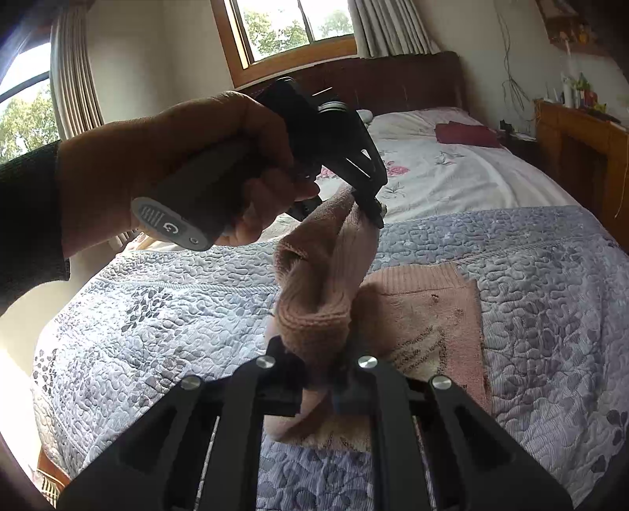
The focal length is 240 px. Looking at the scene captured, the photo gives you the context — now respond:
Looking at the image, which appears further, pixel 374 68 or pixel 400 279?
pixel 374 68

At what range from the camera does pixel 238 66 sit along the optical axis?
143.8 cm

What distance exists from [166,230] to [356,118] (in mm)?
147

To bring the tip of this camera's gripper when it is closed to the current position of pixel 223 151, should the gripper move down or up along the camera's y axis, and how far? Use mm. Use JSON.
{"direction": "up", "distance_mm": 91}

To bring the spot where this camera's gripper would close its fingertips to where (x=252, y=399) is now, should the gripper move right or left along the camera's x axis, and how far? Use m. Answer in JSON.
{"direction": "left", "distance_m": 0.019}

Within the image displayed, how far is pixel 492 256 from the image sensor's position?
13.01 inches

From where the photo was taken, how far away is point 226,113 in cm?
10.2

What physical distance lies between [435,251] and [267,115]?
0.378 metres

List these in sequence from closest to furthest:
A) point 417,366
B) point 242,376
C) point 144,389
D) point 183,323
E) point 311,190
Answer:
point 242,376 → point 311,190 → point 417,366 → point 144,389 → point 183,323

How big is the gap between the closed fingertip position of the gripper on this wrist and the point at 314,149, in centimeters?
12.1

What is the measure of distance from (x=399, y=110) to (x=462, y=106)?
0.464 metres

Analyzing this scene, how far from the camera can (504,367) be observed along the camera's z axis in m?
0.189

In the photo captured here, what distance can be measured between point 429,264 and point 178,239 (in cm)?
38.0

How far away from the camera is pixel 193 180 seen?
92 millimetres

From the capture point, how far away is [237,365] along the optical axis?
12.53 inches

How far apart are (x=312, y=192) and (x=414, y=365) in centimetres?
20.5

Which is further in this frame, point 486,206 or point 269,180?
point 486,206

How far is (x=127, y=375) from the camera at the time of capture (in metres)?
0.315

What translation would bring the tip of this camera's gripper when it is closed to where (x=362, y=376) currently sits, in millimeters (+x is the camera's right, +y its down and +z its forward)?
(15, 4, -55)

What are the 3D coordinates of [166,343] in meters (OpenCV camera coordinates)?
(-0.283, 0.163, 0.374)

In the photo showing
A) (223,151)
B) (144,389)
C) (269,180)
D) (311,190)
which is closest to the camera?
(223,151)

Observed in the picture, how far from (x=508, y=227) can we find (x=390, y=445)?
1.682 ft

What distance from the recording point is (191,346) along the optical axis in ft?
1.188

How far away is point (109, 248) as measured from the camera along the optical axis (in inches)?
43.62

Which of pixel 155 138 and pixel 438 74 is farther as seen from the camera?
pixel 438 74

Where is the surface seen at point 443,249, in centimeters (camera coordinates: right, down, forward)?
(23.3, -1.4, 39.6)

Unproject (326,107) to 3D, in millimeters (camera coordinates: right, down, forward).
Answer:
(8, -109, 150)
